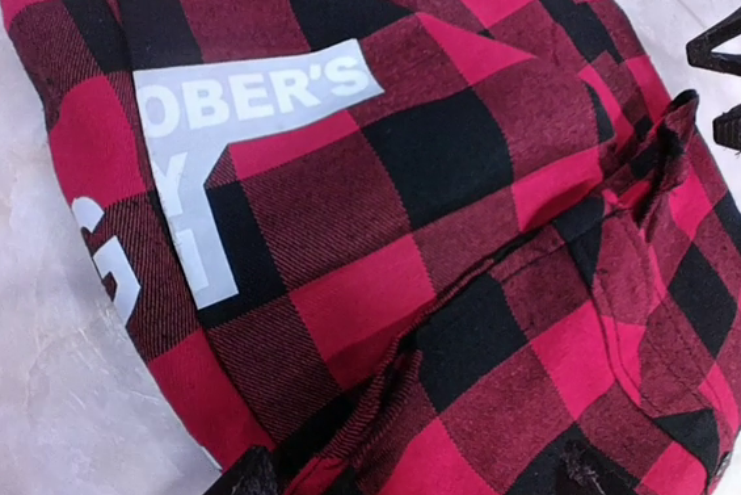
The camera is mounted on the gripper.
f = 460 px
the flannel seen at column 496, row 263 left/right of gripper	Right.
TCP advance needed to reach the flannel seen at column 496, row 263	63mm.
